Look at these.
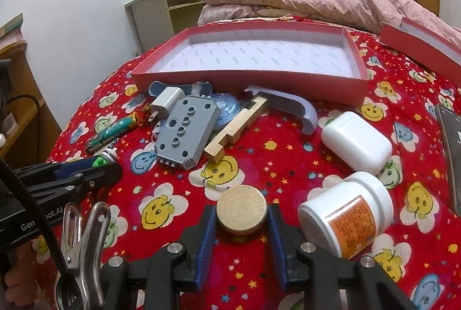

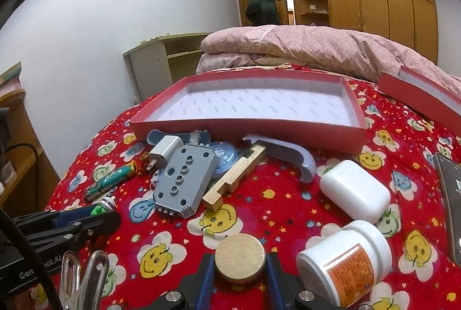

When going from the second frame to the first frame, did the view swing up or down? Down
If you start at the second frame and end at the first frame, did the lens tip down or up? Down
